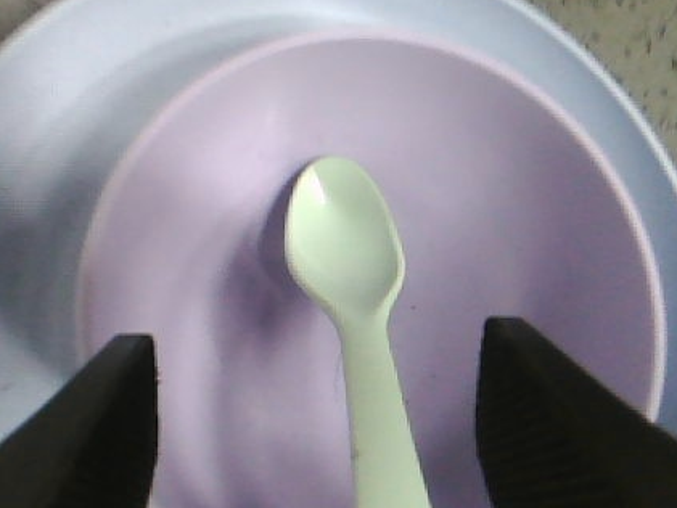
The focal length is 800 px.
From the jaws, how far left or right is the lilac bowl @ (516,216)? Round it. right 6 cm
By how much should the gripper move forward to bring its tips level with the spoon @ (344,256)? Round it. 10 cm
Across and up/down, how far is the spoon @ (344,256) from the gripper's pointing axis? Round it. right 1 cm; down 3 cm
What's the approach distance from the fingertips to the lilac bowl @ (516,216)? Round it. 10 cm
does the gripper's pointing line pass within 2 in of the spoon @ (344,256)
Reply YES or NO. YES
